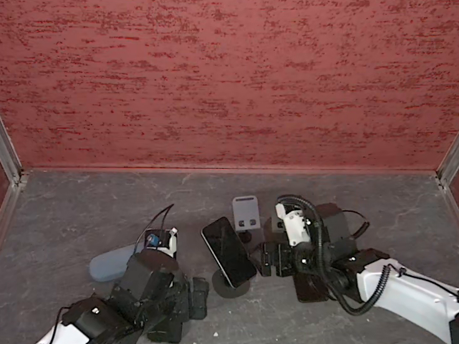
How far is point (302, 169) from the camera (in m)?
1.273
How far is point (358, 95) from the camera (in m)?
1.072
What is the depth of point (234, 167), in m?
1.266
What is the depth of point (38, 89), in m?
1.068
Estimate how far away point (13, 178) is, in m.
1.260
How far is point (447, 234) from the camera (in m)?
1.116
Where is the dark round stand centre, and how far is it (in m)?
(223, 286), 0.980 m
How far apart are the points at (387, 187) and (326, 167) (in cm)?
17.0
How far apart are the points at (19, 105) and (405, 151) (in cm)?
100.1
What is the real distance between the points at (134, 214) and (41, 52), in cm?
42.9
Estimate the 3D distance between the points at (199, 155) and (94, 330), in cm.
74.7
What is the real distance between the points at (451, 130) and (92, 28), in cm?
91.2
